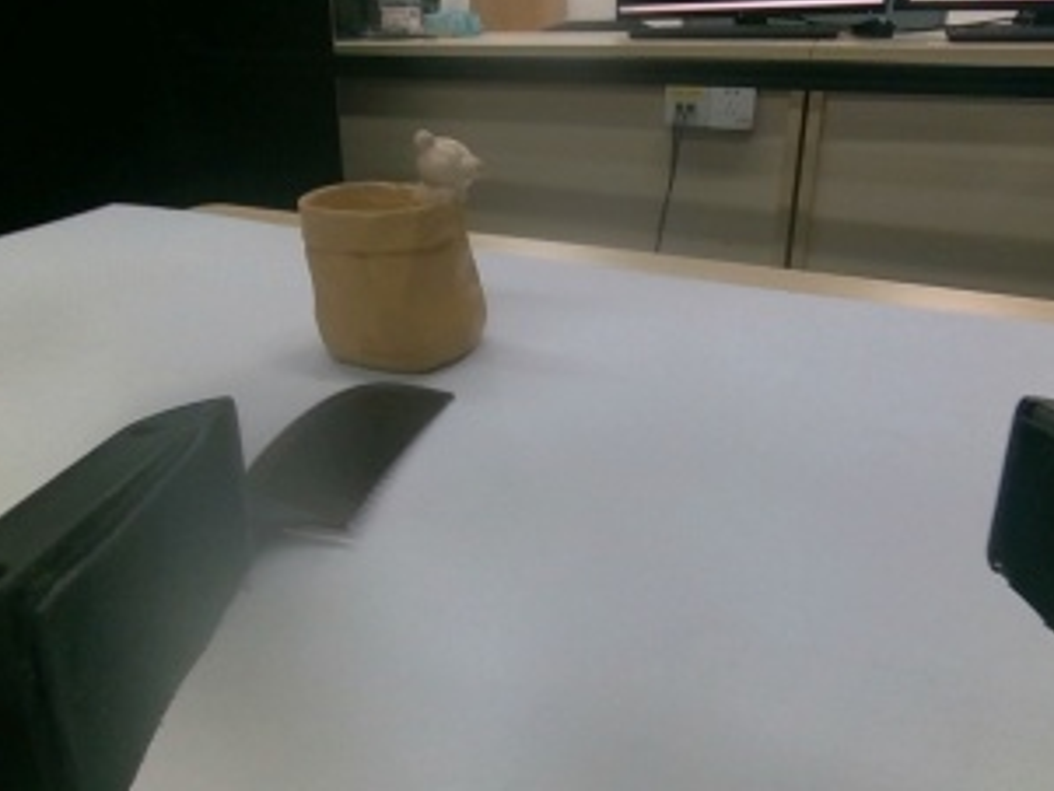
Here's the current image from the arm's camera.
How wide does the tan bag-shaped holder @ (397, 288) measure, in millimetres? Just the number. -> 76
